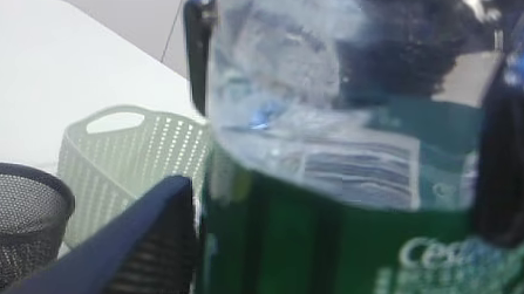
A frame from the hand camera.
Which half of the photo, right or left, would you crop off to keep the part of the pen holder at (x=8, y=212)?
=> right
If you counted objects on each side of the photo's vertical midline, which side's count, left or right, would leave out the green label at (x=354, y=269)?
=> left
